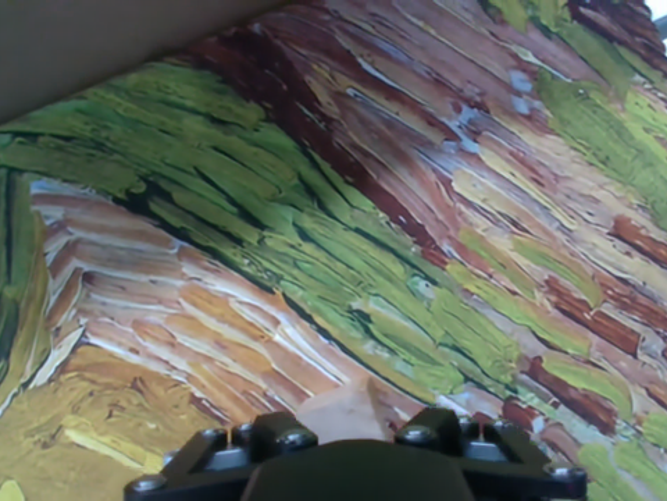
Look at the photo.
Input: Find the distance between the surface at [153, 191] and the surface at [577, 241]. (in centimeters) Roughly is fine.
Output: 19 centimeters.
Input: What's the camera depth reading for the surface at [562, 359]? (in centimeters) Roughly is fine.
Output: 27 centimeters.
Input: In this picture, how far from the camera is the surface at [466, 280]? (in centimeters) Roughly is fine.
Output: 27 centimeters.
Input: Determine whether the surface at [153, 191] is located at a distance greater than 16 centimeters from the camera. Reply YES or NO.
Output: YES.
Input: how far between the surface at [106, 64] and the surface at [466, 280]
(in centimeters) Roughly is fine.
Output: 18 centimeters.
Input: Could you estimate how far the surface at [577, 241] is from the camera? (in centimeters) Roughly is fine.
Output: 27 centimeters.
